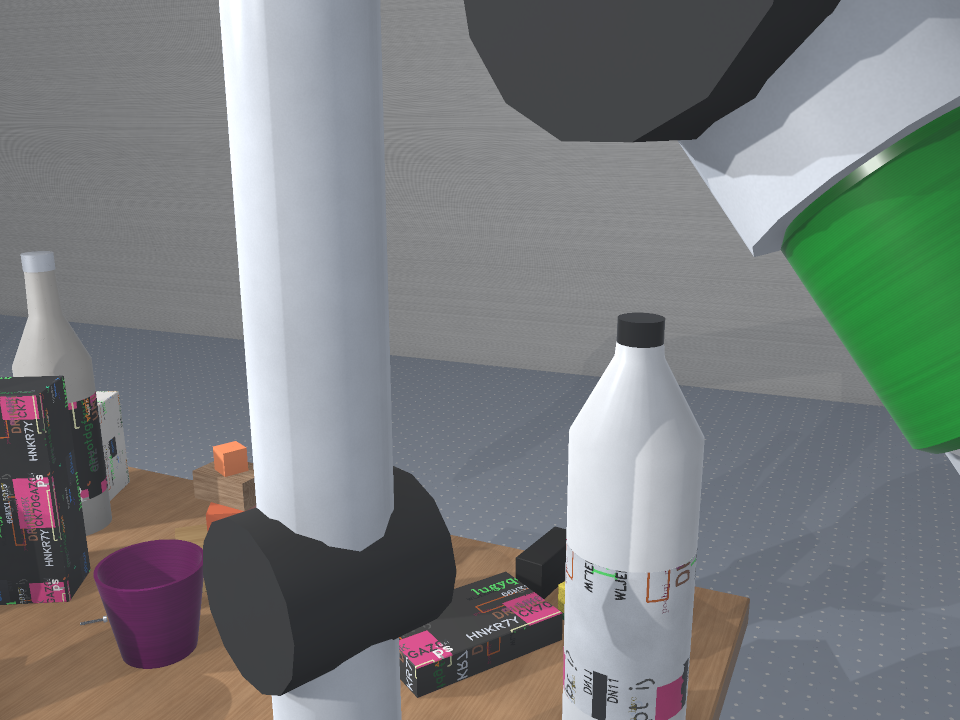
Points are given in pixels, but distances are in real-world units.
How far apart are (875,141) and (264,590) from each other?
353 millimetres

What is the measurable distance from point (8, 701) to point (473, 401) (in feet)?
9.48

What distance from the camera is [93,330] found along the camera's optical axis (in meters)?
4.74

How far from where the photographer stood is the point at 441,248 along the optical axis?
399.5 cm

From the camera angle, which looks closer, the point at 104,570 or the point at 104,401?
the point at 104,570

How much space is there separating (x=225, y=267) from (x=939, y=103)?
451.3 cm

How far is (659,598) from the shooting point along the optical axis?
570 millimetres

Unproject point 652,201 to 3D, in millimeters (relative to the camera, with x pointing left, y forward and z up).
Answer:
(-701, 3597, 644)

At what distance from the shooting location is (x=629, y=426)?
21.55 inches

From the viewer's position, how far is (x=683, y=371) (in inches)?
146.86

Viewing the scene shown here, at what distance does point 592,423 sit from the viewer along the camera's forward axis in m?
0.56

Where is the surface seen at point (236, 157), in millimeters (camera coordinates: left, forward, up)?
(112, 407, 93)

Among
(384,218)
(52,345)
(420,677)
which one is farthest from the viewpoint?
(52,345)

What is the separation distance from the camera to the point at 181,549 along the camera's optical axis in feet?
2.52

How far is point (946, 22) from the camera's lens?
0.599 ft

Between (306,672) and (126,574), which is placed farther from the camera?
(126,574)

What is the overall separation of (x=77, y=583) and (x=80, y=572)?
0.039 feet
